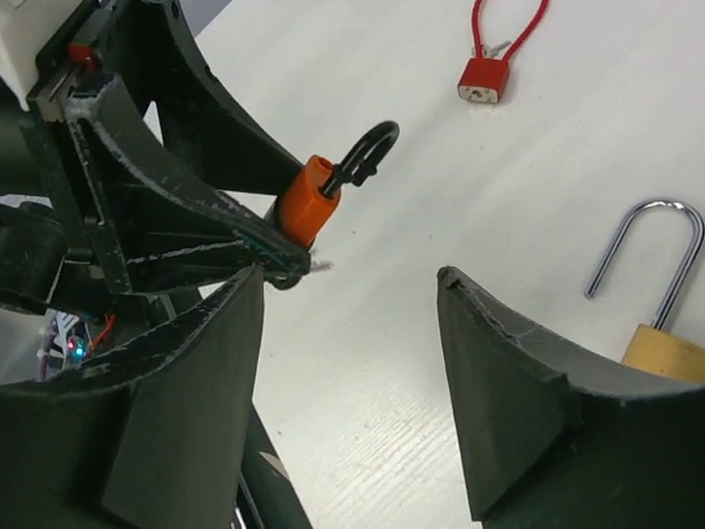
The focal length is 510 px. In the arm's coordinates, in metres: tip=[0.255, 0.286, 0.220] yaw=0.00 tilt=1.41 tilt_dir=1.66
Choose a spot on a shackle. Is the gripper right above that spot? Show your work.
Shackle: pixel (658, 203)
Spot straight below the gripper: (504, 389)
Offset right in the picture ≈ 0.111 m
Offset up in the picture ≈ 0.101 m
Picture right, in the arm's axes = (cos(yaw), sin(yaw)) = (cos(0.00), sin(0.00)) = (1.000, 0.000)
Picture up, in the arm's axes = (-sin(yaw), cos(yaw)) = (0.000, 1.000)
Move = offset right · picture right + offset up · picture up = 0.111 · (1.000, 0.000) + 0.101 · (0.000, 1.000) = (0.111, 0.101) m
Goal = tip + move = (0.255, 0.286) + (0.111, 0.101) = (0.366, 0.387) m
Distance to move = √(0.111² + 0.101²) = 0.150 m
Lined up (within 0.02 m)? 0.150 ≥ 0.02, so no
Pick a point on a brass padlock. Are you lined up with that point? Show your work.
Brass padlock: pixel (656, 352)
Spot straight below the gripper: (504, 389)
Offset right in the picture ≈ 0.086 m
Offset up in the picture ≈ 0.009 m
Picture right, in the arm's axes = (cos(yaw), sin(yaw)) = (cos(0.00), sin(0.00)) = (1.000, 0.000)
Picture up, in the arm's axes = (-sin(yaw), cos(yaw)) = (0.000, 1.000)
Move = offset right · picture right + offset up · picture up = 0.086 · (1.000, 0.000) + 0.009 · (0.000, 1.000) = (0.086, 0.009) m
Goal = tip + move = (0.255, 0.286) + (0.086, 0.009) = (0.341, 0.295) m
Distance to move = √(0.086² + 0.009²) = 0.086 m
Lined up (within 0.02 m)? 0.086 ≥ 0.02, so no
